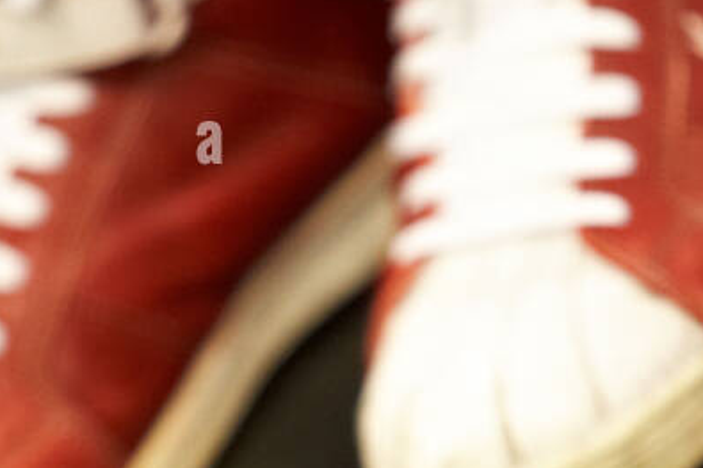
less depth (the white rubber toe cap located at (513, 367) vs the point at (230, 298)) - the white rubber toe cap located at (513, 367)
sensor-to-red high-top sneaker located at (597, 89) distance - 111.2 centimeters
the point at (221, 465) depth estimate - 125.4 centimeters
the point at (100, 127) z distance from camera - 122.4 centimeters
the point at (549, 191) distance from lens - 110.2 centimeters
distance between the white rubber toe cap located at (513, 367) and the point at (221, 465) - 20.4 centimeters
the point at (100, 127)–the red high-top sneaker located at (597, 89) distance - 19.2 centimeters
